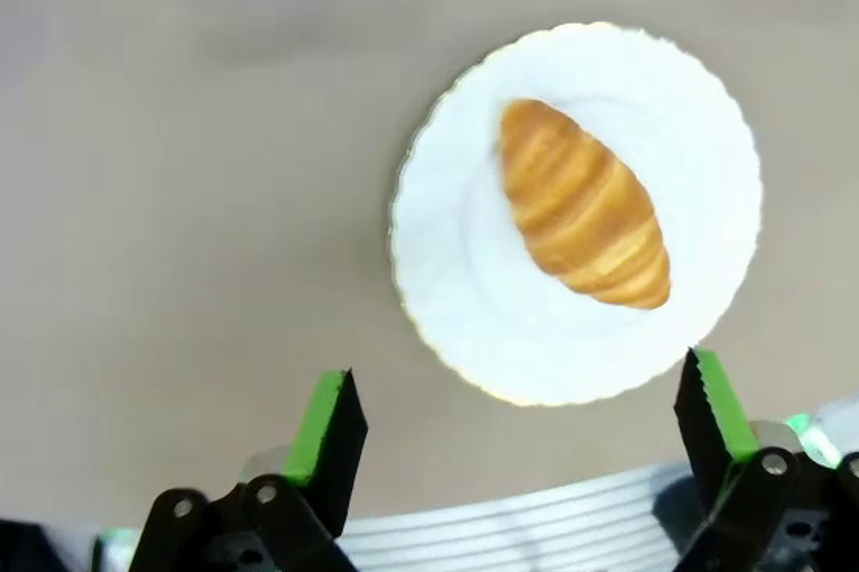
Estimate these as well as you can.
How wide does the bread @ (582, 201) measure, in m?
approximately 0.068 m

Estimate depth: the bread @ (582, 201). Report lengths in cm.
approximately 27.4 cm

